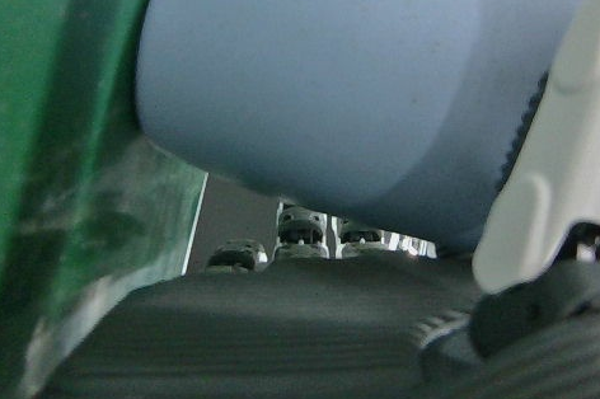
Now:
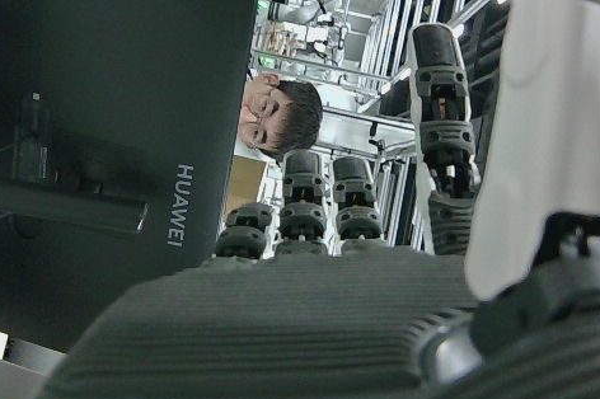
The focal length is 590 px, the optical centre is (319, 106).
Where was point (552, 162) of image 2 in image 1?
moved
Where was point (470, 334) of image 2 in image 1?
on the gripper
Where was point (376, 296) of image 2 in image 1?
moved
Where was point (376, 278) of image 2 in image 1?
moved
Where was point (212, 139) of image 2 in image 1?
hidden
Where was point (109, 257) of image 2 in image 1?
out of view
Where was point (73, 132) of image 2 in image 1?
hidden
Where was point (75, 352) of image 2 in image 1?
on the gripper
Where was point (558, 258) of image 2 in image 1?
on the gripper
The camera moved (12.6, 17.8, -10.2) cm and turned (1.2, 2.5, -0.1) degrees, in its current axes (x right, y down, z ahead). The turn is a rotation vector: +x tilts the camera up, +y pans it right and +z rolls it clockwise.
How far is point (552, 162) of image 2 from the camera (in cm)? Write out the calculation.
Same point in image 1: it moved, so can't triangulate
Depth ≈ 10.3 cm
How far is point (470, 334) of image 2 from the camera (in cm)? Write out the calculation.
Same point in image 1: it moves with the camera, so can't triangulate
Depth ≈ 11.2 cm
